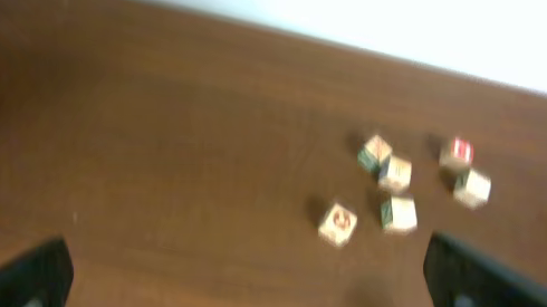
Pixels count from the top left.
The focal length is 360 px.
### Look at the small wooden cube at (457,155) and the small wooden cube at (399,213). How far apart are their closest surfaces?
approx. 9.3 centimeters

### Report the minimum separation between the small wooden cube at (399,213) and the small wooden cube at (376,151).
approx. 4.2 centimeters

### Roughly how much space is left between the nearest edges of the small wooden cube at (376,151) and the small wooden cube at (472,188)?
approx. 10.5 centimeters

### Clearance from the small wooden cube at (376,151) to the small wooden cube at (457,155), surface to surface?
approx. 9.2 centimeters

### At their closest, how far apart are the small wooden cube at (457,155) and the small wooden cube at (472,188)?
approx. 1.0 centimeters

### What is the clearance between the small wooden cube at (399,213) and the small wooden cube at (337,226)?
approx. 4.9 centimeters

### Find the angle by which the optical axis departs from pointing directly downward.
approx. 31°

